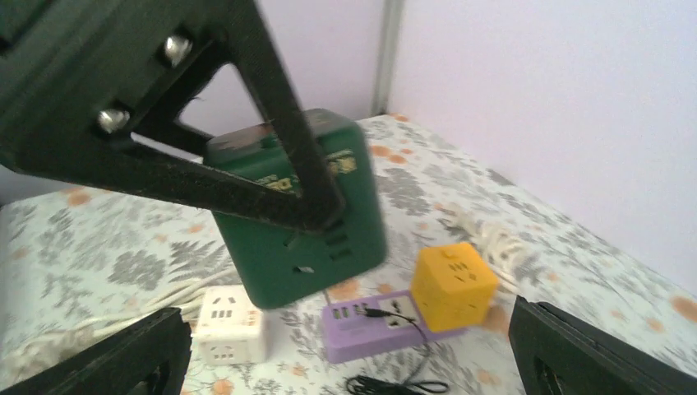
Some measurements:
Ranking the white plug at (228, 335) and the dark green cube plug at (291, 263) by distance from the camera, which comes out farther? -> white plug
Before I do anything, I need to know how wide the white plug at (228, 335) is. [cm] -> 5.8
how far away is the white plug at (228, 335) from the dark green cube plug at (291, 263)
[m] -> 0.220
